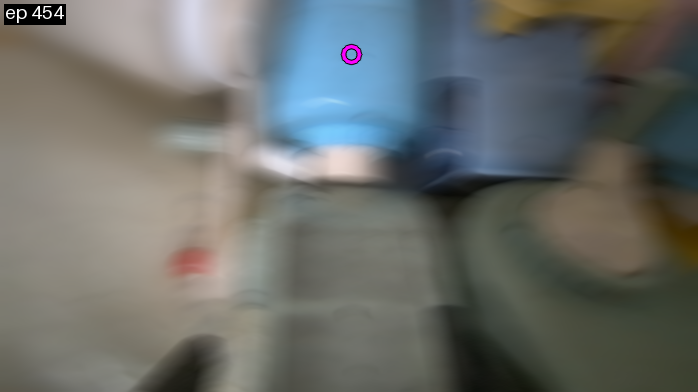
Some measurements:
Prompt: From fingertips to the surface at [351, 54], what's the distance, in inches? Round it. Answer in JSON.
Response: {"answer_in": 4}

